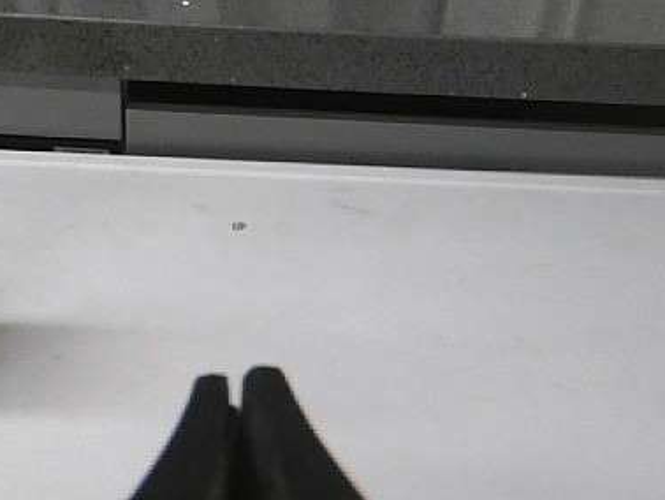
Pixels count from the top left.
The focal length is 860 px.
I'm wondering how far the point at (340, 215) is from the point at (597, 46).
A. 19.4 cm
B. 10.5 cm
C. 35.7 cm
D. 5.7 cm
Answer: A
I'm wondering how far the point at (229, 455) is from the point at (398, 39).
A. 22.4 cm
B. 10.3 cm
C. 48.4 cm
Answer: C
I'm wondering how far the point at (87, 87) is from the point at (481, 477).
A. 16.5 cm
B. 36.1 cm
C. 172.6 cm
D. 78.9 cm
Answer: B
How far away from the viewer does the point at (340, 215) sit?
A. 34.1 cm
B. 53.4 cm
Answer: B
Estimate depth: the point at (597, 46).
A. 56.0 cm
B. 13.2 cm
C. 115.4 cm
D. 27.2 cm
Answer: A
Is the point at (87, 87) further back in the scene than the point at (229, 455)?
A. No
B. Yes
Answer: B
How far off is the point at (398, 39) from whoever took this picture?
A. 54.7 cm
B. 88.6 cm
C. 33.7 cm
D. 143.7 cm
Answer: A
